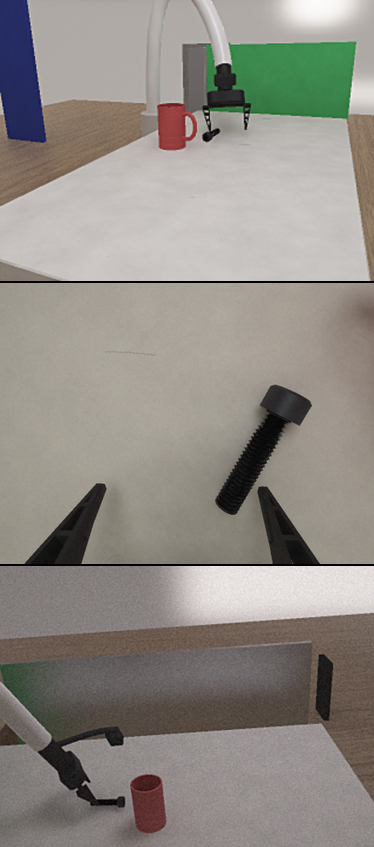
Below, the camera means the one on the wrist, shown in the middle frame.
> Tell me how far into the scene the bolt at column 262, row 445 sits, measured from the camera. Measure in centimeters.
12.9 cm
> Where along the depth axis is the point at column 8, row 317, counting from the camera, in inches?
5.8 in
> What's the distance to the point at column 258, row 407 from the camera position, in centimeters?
14.3 cm
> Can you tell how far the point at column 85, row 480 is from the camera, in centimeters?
16.2 cm
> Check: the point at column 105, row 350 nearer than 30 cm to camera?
yes
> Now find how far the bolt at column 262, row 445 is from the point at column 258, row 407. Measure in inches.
1.1 in
